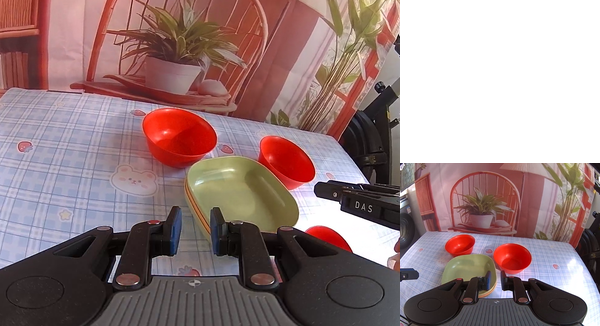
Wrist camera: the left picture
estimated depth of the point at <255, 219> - 32.7 cm.
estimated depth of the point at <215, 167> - 34.7 cm.
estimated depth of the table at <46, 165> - 27.7 cm.
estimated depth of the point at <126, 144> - 35.9 cm.
